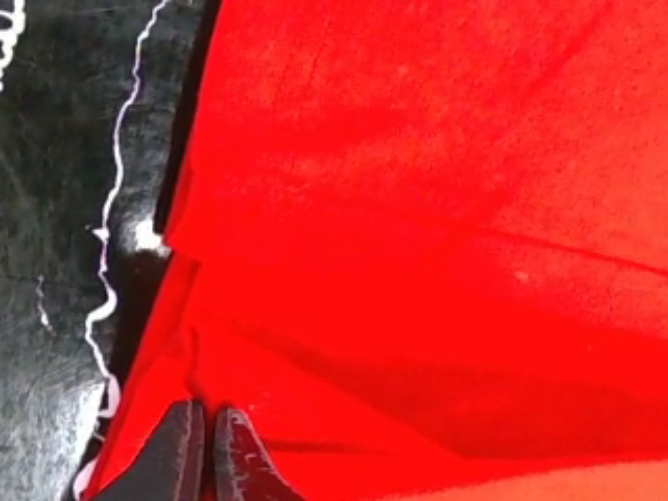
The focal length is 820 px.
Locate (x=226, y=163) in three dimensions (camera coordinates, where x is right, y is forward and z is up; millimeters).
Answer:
(-24, 177, 19)

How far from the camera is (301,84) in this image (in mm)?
180

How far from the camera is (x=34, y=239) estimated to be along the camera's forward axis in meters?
0.167

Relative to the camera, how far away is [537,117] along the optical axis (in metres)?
0.203

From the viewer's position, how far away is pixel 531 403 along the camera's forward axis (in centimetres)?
22.3

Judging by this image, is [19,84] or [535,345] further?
[535,345]

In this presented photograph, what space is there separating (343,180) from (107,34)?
6.1cm

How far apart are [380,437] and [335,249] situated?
0.052 meters

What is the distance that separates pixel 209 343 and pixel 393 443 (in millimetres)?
58

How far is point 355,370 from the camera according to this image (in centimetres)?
20.3

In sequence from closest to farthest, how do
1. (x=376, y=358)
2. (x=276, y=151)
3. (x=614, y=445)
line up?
(x=276, y=151), (x=376, y=358), (x=614, y=445)

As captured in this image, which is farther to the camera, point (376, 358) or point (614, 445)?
point (614, 445)

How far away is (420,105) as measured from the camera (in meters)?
0.192

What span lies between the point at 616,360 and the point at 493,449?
1.64 inches

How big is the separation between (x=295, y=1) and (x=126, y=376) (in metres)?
0.090

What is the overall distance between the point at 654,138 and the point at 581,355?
5.8 centimetres

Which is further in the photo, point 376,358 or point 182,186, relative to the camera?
point 376,358

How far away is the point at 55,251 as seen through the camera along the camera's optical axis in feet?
0.555

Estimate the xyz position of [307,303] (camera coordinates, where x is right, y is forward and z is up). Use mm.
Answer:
(-7, 194, -13)

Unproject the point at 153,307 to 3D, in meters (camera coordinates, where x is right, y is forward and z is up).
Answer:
(-0.041, 0.180, -0.013)

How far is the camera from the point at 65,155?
16.6cm

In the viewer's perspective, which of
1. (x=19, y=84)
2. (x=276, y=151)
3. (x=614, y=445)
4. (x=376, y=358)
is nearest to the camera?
(x=19, y=84)

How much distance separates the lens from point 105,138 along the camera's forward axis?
168 millimetres
